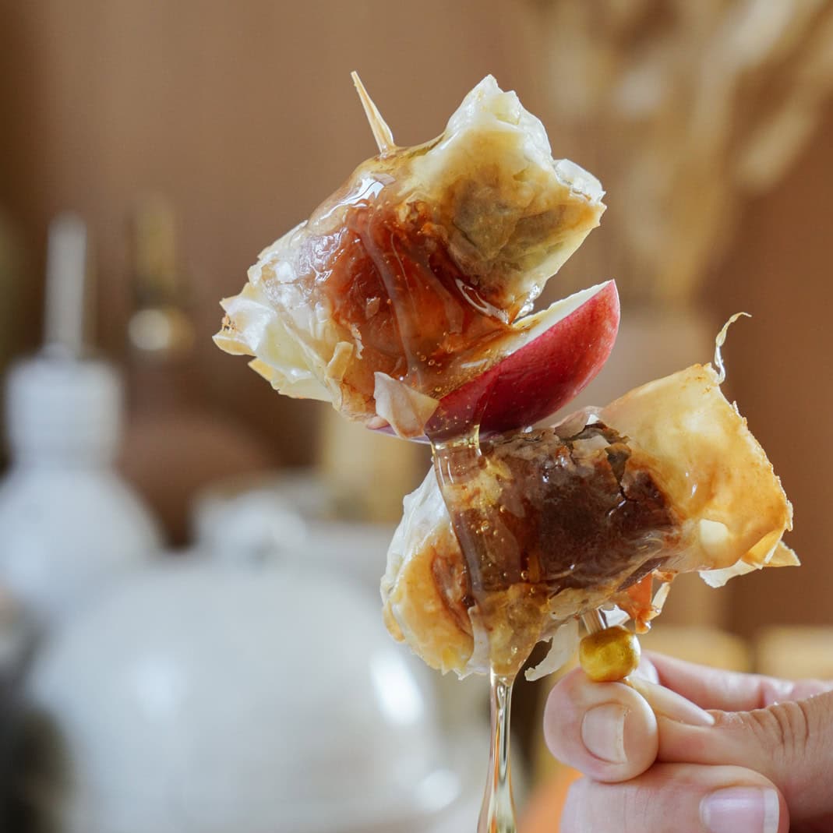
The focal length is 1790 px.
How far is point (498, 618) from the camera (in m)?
0.238
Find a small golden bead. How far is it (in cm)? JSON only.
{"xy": [608, 654], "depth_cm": 26.0}
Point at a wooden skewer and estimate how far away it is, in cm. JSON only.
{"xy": [374, 117], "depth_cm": 24.8}
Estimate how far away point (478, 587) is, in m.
0.237
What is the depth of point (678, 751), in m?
0.275
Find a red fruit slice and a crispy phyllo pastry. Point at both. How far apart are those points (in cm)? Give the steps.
Red fruit slice: pixel (536, 366), depth ≈ 24.0 cm
Crispy phyllo pastry: pixel (580, 524), depth ≈ 23.8 cm
Gap in the image plane ≈ 2.2 cm
Depth gap = 24.0 - 23.8 = 0.2 cm
Straight-line distance = √(gap in the image plane² + depth gap²) = √(2.2² + 0.2²) = 2.2 cm
